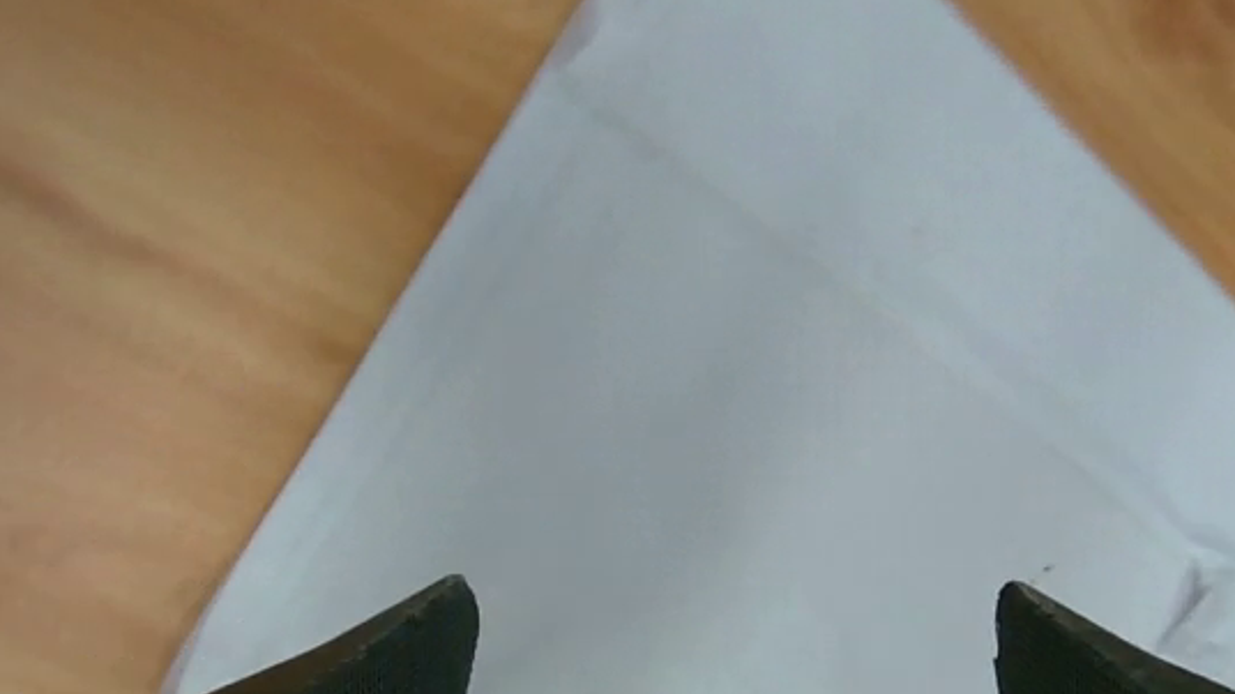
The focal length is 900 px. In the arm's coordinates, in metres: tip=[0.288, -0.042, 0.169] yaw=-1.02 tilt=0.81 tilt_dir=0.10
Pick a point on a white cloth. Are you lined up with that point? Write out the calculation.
White cloth: at (786, 347)
Spot straight below the gripper: (531, 474)
Gap right in the picture ≈ 0.093 m
Gap up in the picture ≈ 0.041 m
Picture right, in the arm's axes = (cos(yaw), sin(yaw)) = (cos(-1.02), sin(-1.02)) = (0.523, -0.852)
Picture up, in the arm's axes = (-sin(yaw), cos(yaw)) = (0.852, 0.523)
Move = gap right × picture right + gap up × picture up = 0.093 × (0.523, -0.852) + 0.041 × (0.852, 0.523) = (0.084, -0.058) m
Goal = tip + move = (0.288, -0.042) + (0.084, -0.058) = (0.372, -0.100) m
Length of the move = √(0.084² + (-0.058)²) = 0.102 m
Lined up (within 0.02 m)? 0.102 ≥ 0.02, so no
